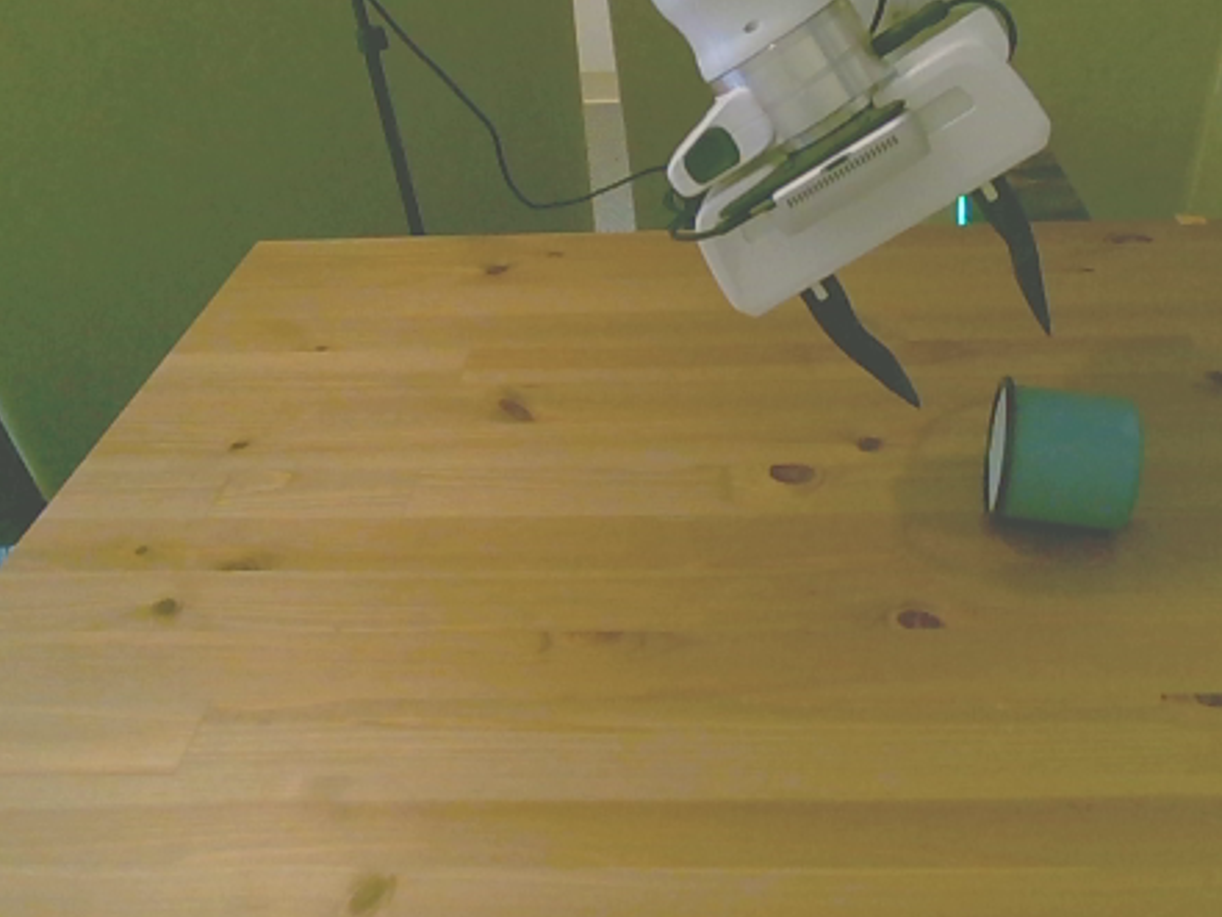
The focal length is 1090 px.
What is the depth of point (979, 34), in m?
0.56
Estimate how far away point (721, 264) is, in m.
0.61
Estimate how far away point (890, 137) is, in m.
0.58
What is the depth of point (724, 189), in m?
0.59
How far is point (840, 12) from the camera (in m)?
0.55
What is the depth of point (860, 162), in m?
0.59
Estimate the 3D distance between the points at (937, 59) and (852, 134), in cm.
5.8
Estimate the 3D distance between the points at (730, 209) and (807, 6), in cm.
11.8
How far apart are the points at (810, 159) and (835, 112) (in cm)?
2.9
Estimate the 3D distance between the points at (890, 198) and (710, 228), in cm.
10.0
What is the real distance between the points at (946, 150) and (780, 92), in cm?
9.7
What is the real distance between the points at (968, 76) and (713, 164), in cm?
14.0
